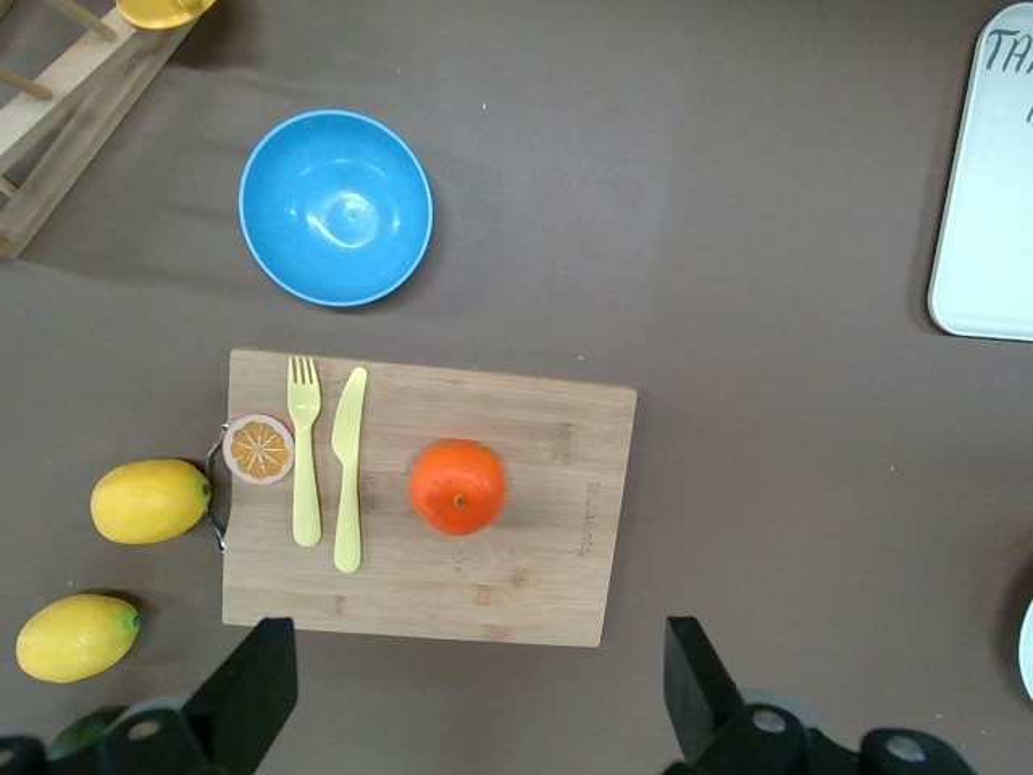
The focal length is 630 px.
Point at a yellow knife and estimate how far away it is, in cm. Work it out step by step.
Location: (349, 410)
Edges: (343, 570), (350, 373)
Apparent size = √((350 - 343)² + (570 - 373)²) = 197 px
Actual size ≈ 16.8 cm
Distance from the camera = focal length × actual size / apparent size = 630 × 16.8 / 197 = 53.7 cm
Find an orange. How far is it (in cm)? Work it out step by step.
Location: (457, 485)
Edges: (410, 487), (506, 487)
Apparent size = 506 - 410 = 96 px
Actual size ≈ 7.3 cm
Distance from the camera = focal length × actual size / apparent size = 630 × 7.3 / 96 = 47.9 cm
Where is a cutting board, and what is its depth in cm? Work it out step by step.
Location: (525, 580)
Edges: (233, 485), (616, 523)
Apparent size = √((616 - 233)² + (523 - 485)²) = 385 px
Actual size ≈ 32.4 cm
Distance from the camera = focal length × actual size / apparent size = 630 × 32.4 / 385 = 53.0 cm
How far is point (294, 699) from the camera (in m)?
0.150
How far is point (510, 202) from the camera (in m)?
0.505
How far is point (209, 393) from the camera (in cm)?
51.2
